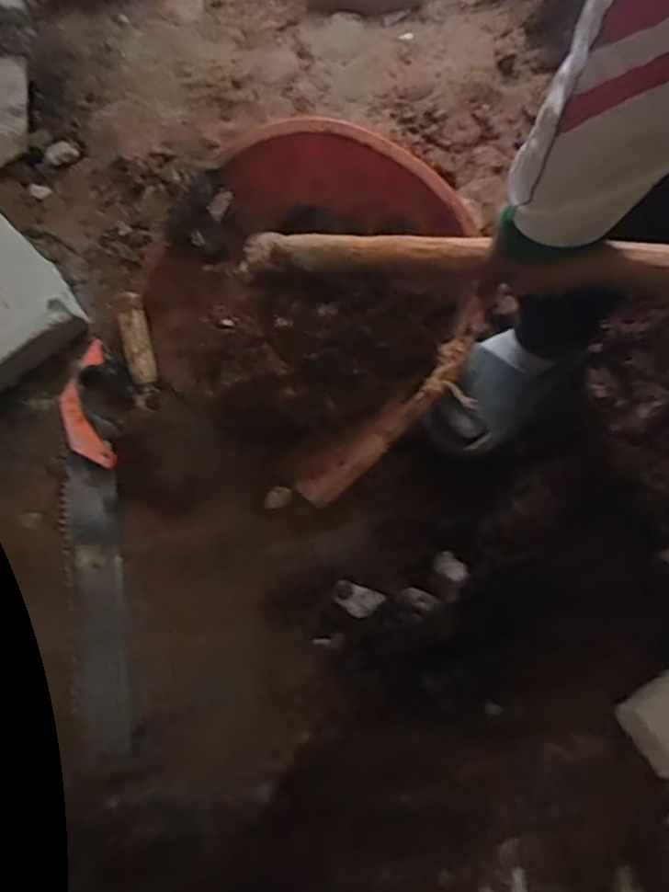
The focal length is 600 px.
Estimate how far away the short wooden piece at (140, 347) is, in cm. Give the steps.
Edge pixels: (129, 310), (146, 386)
Real size ≈ 10.0 cm
Size in the image = sqrt((146 - 129)^2 + (386 - 310)^2) = 78 px
Depth = focal length * real size / size in the image = 600 * 10.0 / 78 = 76.9 cm
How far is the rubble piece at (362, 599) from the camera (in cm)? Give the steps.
Edge pixels: (335, 584), (384, 602)
Real size ≈ 6.7 cm
Size in the image = sqrt((384 - 335)^2 + (602 - 584)^2) = 52 px
Depth = focal length * real size / size in the image = 600 * 6.7 / 52 = 77.3 cm
